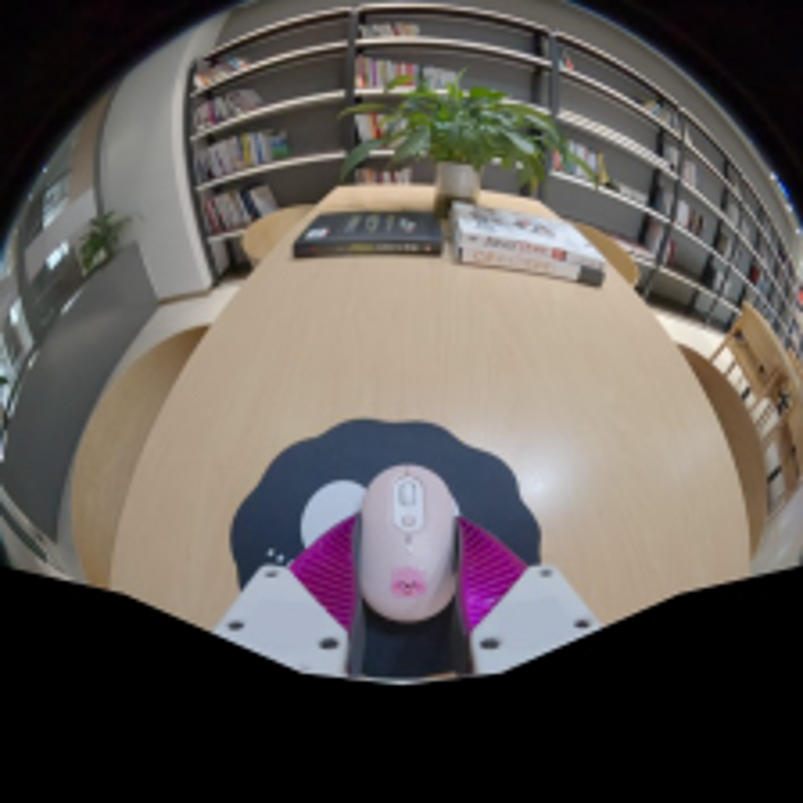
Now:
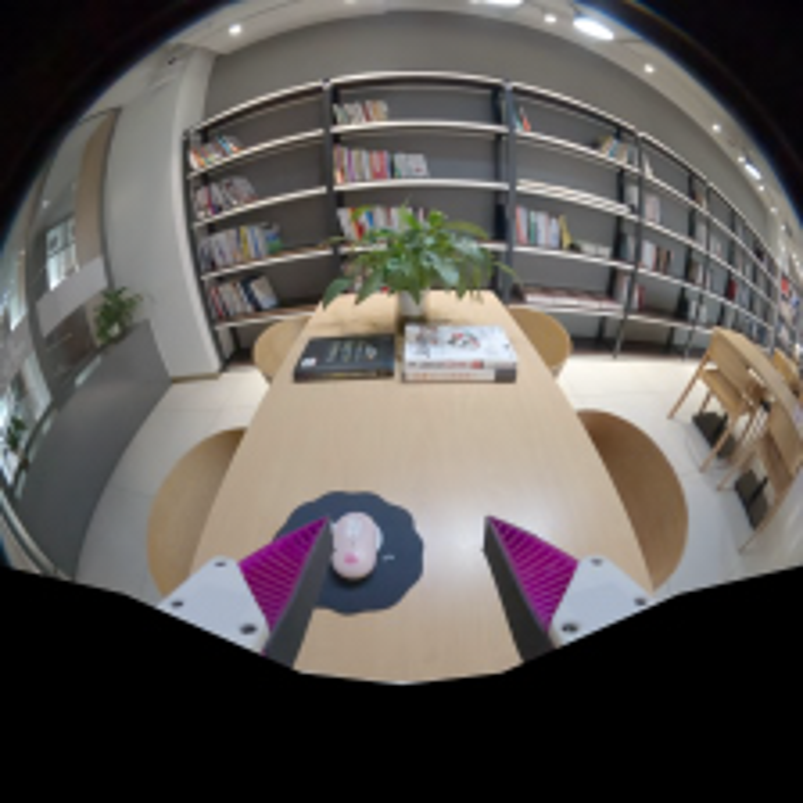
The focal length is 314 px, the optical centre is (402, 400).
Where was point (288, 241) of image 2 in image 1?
[296, 149]
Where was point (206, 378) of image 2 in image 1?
[195, 295]
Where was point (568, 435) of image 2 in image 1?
[675, 366]
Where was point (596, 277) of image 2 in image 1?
[629, 222]
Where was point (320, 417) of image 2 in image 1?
[332, 299]
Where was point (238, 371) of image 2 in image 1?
[232, 286]
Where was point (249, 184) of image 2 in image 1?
[256, 95]
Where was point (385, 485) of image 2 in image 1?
[454, 413]
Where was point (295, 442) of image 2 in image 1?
[289, 335]
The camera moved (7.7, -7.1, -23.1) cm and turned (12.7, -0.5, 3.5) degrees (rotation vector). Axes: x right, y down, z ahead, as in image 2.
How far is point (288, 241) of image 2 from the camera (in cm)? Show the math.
In image 1: (296, 149)
Lens distortion: too large to triangulate
Depth by eye: about 203.8 cm
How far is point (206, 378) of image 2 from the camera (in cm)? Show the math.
In image 1: (195, 295)
Lens distortion: too large to triangulate
Depth by eye: about 230.4 cm
